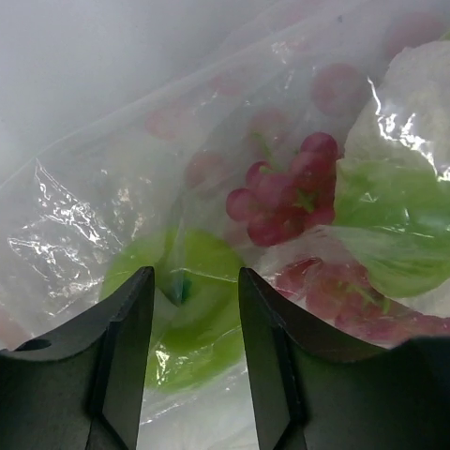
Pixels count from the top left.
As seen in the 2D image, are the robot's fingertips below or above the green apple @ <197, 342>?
Above

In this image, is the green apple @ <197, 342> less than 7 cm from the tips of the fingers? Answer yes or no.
Yes

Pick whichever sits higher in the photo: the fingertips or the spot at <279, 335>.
The fingertips

